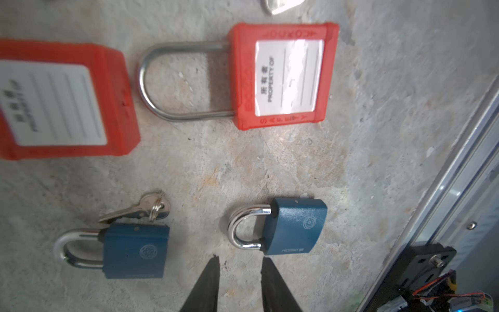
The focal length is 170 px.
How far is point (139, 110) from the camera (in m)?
0.09
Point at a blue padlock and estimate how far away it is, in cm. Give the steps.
Location: (136, 244)
Edges: (110, 278), (111, 224)
Apparent size = √((111 - 110)² + (278 - 224)²) = 54 px
Actual size ≈ 3.4 cm
Depth = focal length · actual size / apparent size = 170 · 3.4 / 54 = 10.7 cm
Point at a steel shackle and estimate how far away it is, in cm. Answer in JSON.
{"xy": [252, 210], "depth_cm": 12.4}
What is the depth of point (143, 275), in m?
0.11
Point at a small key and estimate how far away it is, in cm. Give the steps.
Location: (153, 206)
Edges: (99, 217), (169, 203)
Apparent size = √((169 - 99)² + (217 - 203)²) = 71 px
Actual size ≈ 4.2 cm
Depth = focal length · actual size / apparent size = 170 · 4.2 / 71 = 10.1 cm
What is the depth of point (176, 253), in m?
0.13
